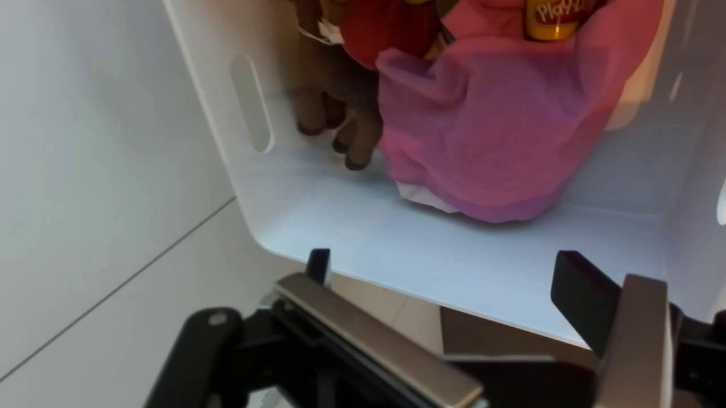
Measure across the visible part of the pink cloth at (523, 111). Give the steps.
True span ≈ 18.9 cm
Opposite edges: (381, 111), (611, 111)
Span in the image = 611 − 381 = 230 px
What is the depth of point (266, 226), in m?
0.460
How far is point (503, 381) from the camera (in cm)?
8.8
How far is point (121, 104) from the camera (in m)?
0.637
